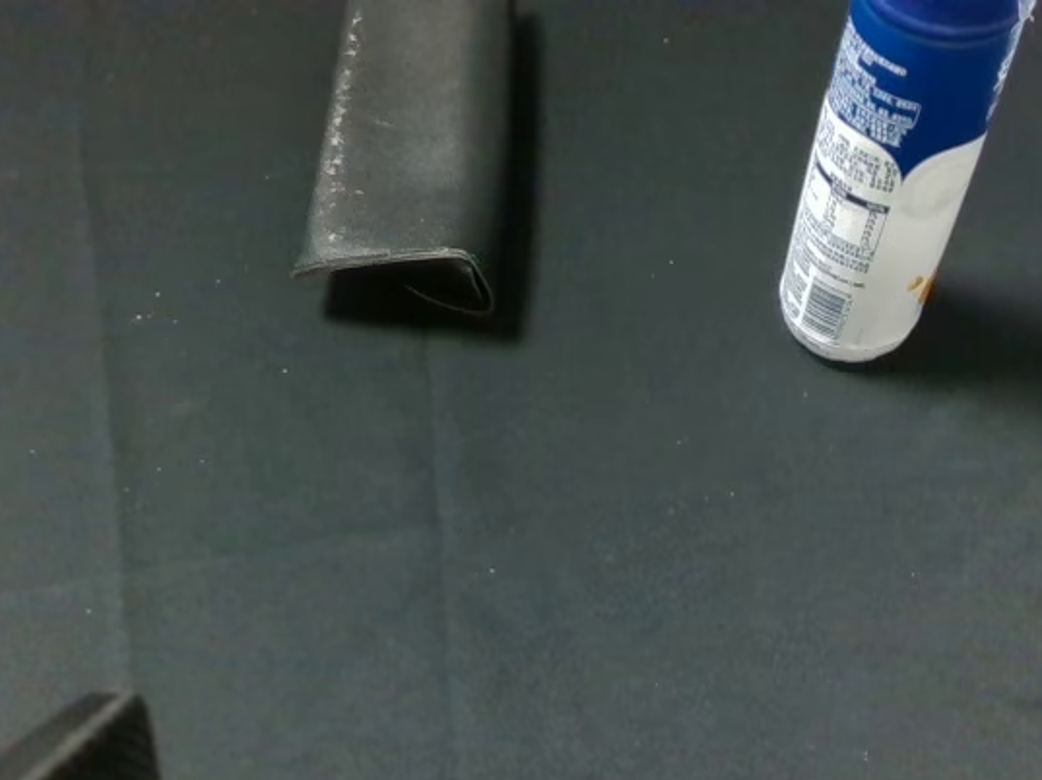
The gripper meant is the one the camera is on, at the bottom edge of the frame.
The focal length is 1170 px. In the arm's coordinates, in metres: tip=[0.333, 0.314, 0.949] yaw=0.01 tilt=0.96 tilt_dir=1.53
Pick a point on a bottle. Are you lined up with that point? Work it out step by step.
Bottle: at (885, 185)
Spot straight below the gripper: below the image
Gap right in the image ≈ 0.094 m
Gap up in the image ≈ 0.218 m
Image right, in the arm's axes = (cos(yaw), sin(yaw)) = (cos(0.01), sin(0.01)) = (1.000, 0.010)
Image up, in the arm's axes = (-sin(yaw), cos(yaw)) = (-0.010, 1.000)
Move = gap right * image right + gap up * image up = 0.094 * (1.000, 0.010) + 0.218 * (-0.010, 1.000) = (0.092, 0.219) m
New position = tip + move = (0.333, 0.314) + (0.092, 0.219) = (0.425, 0.533) m
Distance to move = sqrt(0.092^2 + 0.219^2) = 0.238 m
Lined up (within 0.02 m)? 0.238 >= 0.02, so no
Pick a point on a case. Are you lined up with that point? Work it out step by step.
Case: at (410, 146)
Spot straight below the gripper: below the image
Gap right in the image ≈ -0.055 m
Gap up in the image ≈ 0.290 m
Image right, in the arm's axes = (cos(yaw), sin(yaw)) = (cos(0.01), sin(0.01)) = (1.000, 0.010)
Image up, in the arm's axes = (-sin(yaw), cos(yaw)) = (-0.010, 1.000)
Move = gap right * image right + gap up * image up = -0.055 * (1.000, 0.010) + 0.290 * (-0.010, 1.000) = (-0.058, 0.289) m
New position = tip + move = (0.333, 0.314) + (-0.058, 0.289) = (0.275, 0.603) m
Distance to move = sqrt((-0.058)^2 + 0.289^2) = 0.295 m
Lined up (within 0.02 m)? 0.295 >= 0.02, so no
